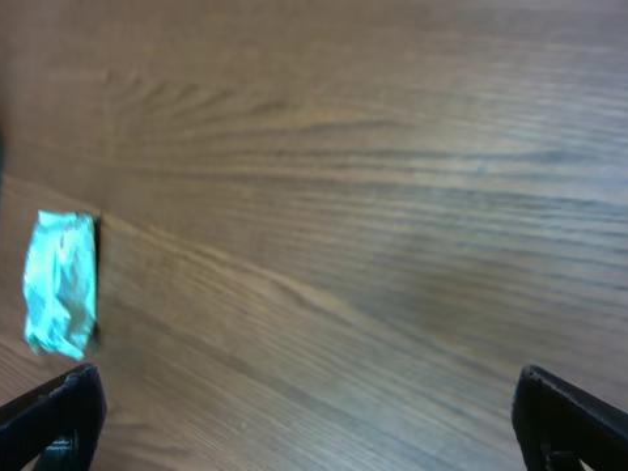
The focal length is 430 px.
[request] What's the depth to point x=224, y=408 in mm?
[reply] 322 mm
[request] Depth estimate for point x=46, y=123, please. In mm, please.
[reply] 407 mm
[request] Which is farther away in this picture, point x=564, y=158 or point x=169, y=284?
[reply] point x=169, y=284
